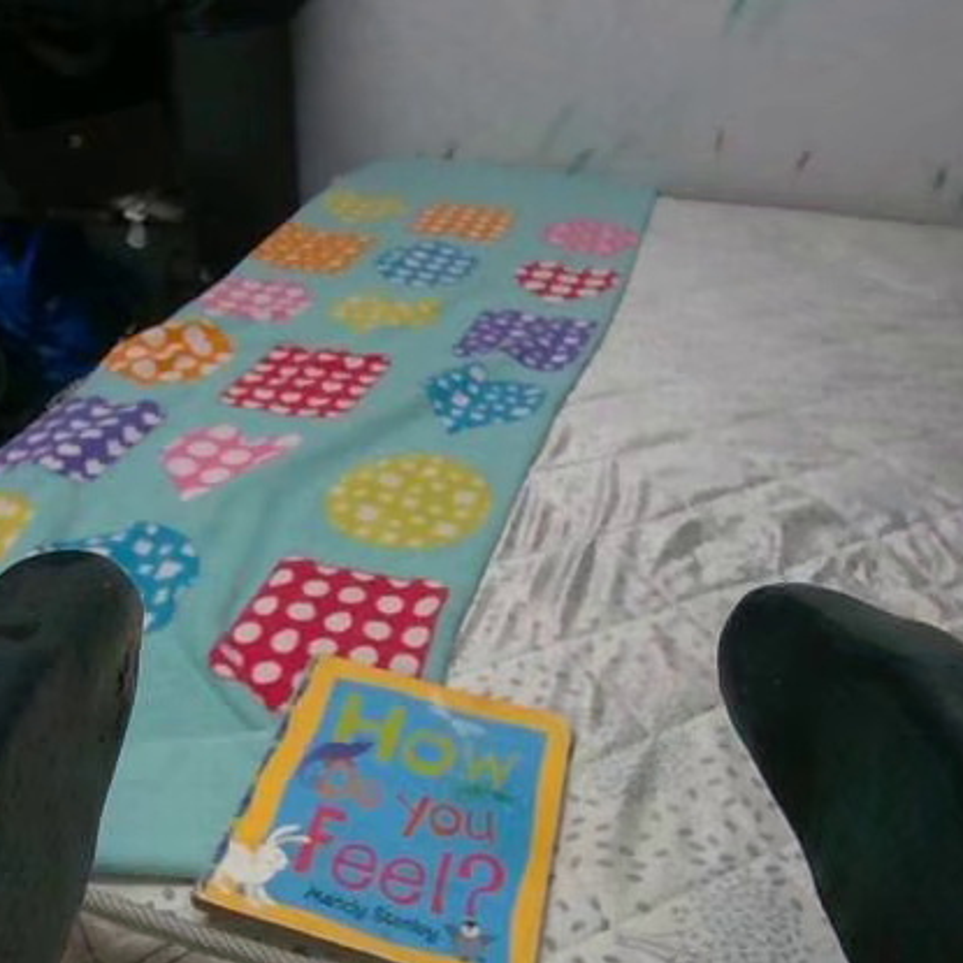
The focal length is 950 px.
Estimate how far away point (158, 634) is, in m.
0.662
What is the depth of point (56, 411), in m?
0.908
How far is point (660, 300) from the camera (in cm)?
115.9
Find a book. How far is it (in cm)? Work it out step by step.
Position in the image: (395, 831)
Opposite edges: (257, 776), (551, 864)
Span in the image = √((551 - 257)² + (864 - 776)²) = 307 px
Physical span ≈ 17.4 cm
Depth = focal length × physical span / span in the image = 950 × 17.4 / 307 = 53.8 cm
